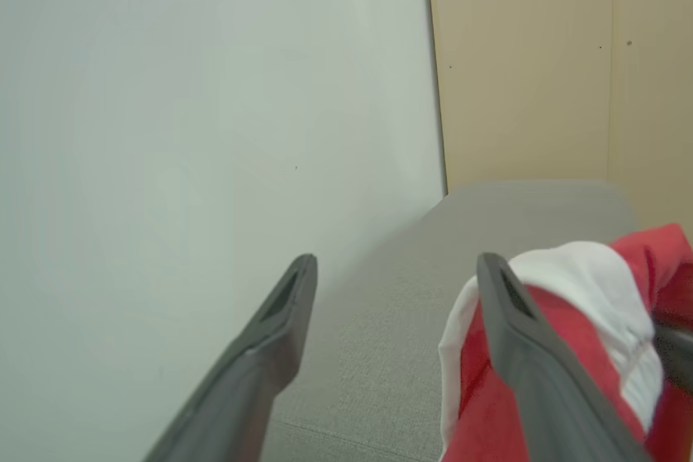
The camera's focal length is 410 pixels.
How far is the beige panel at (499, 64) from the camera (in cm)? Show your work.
Physical span ≈ 50.9 cm
Edges: (436, 64), (610, 64)
Span in the image = 610 - 436 = 174 px
Depth = focal length × physical span / span in the image = 410 × 50.9 / 174 = 119.9 cm
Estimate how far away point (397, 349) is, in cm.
53.5
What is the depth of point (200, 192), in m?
0.590
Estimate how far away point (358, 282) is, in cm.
73.8
